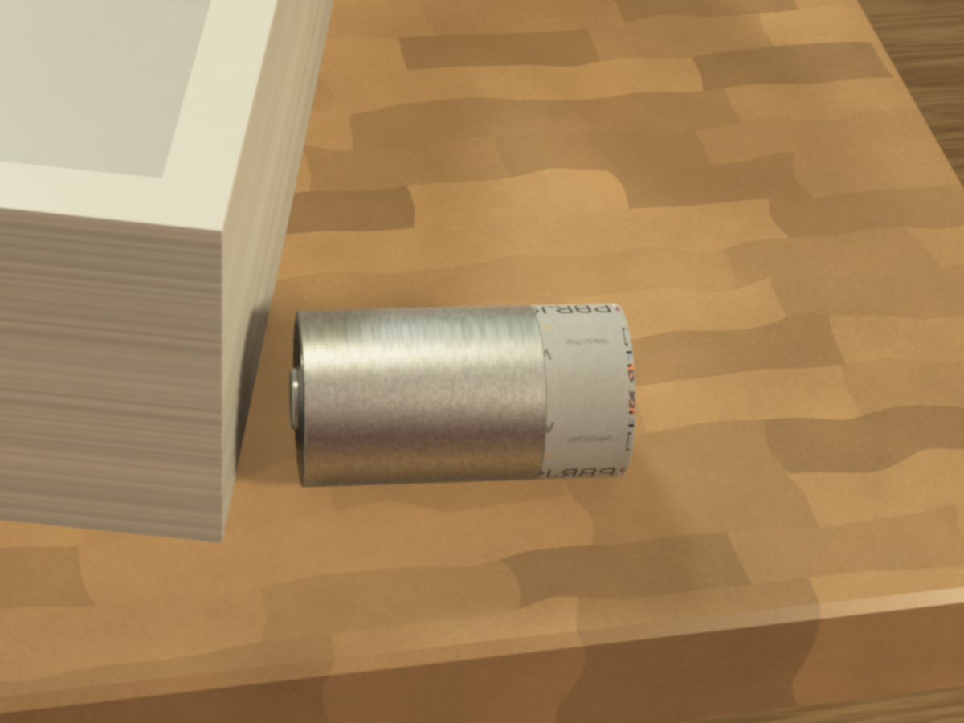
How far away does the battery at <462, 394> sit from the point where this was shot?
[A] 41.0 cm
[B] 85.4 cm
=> A
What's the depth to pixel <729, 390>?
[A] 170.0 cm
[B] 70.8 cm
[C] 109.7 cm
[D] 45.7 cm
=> D
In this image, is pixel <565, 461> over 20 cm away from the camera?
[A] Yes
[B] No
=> A
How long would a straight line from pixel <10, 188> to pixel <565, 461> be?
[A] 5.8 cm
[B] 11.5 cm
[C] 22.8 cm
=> B
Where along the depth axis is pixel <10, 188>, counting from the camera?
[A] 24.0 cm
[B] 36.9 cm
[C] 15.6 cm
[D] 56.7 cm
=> B
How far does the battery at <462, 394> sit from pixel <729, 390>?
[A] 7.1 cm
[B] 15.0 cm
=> A
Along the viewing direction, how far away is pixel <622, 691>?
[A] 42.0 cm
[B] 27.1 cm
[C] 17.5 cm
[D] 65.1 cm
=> A
